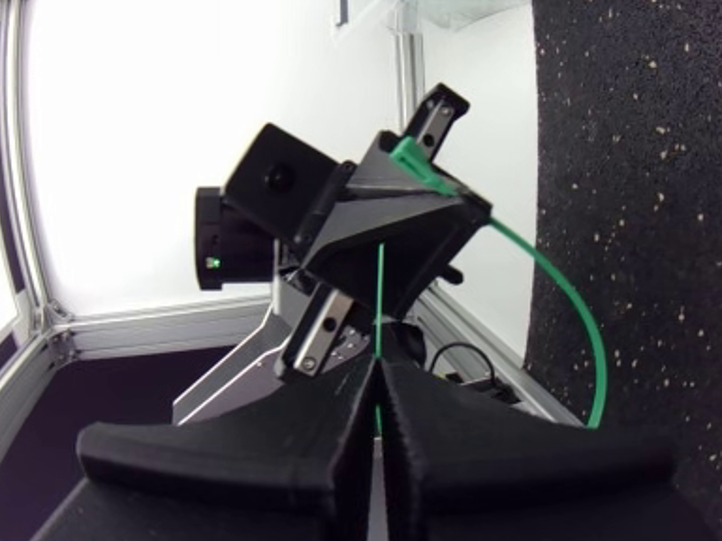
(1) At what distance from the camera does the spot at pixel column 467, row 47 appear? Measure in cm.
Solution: 52.2
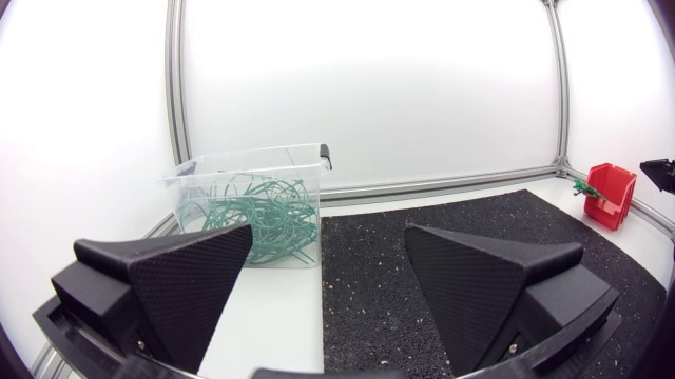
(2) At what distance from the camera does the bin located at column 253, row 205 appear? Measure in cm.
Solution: 32.7
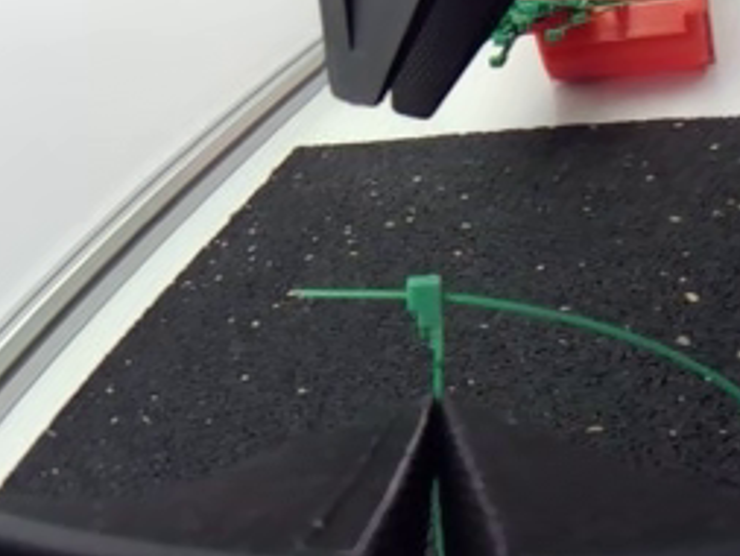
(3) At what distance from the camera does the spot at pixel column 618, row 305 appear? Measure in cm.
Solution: 27.3
